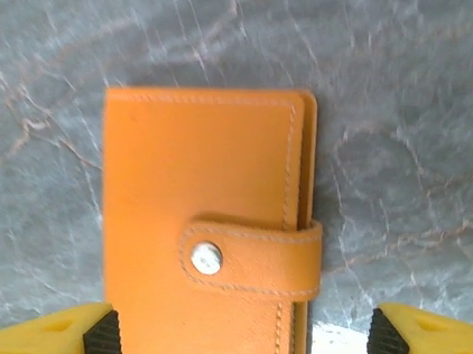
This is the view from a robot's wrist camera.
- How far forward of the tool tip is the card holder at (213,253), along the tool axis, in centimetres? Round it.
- About 4 centimetres, forward only.
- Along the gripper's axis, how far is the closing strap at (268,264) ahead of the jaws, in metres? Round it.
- 0.03 metres forward.
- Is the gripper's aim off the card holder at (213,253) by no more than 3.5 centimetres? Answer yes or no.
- yes
